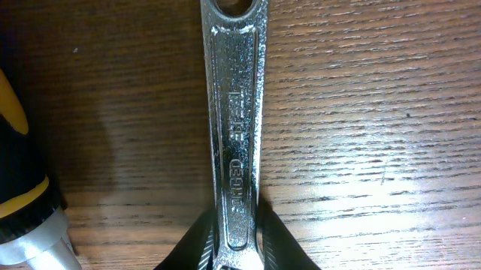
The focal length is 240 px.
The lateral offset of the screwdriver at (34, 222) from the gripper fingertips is 6.5 centimetres to the left.
